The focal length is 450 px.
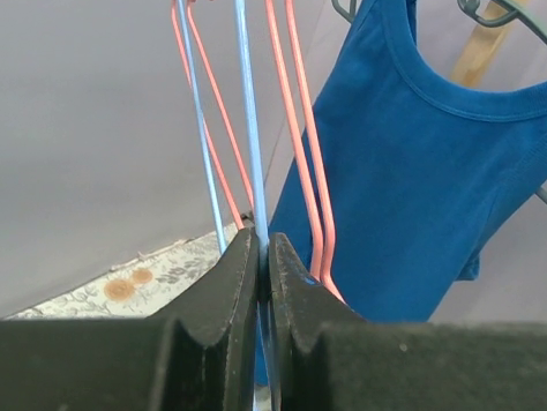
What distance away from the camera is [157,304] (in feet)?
2.033

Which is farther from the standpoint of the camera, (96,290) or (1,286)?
(96,290)

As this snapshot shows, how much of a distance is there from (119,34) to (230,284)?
1.471 feet

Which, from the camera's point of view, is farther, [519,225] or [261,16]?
[261,16]

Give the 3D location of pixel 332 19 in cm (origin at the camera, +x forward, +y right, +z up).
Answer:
(64.7, 8.6, 27.1)

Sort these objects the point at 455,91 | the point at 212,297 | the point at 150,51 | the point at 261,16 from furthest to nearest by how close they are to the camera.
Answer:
the point at 261,16, the point at 150,51, the point at 455,91, the point at 212,297

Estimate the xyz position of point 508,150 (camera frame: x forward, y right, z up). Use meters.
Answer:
(0.342, 0.178, 0.042)

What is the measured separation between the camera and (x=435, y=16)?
1.747ft

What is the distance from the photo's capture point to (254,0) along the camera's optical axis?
57.1 cm

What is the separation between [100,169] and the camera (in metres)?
0.554

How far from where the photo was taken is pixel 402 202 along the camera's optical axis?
0.423 m

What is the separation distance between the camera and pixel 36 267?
559 millimetres

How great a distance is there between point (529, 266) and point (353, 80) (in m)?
0.311

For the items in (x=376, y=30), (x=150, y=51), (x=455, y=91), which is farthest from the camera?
(x=150, y=51)

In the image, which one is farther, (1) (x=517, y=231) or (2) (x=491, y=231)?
(1) (x=517, y=231)

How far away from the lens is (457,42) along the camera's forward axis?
1.714 ft

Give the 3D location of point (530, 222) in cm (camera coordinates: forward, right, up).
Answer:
(52.3, 29.6, -1.9)

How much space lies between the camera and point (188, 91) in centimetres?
58.8

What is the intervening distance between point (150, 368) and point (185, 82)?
0.575 meters

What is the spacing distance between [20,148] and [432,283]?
0.423 m

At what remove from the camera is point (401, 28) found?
0.411 meters

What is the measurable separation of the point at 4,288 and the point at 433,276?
0.485 m

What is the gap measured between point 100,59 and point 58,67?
4.6cm
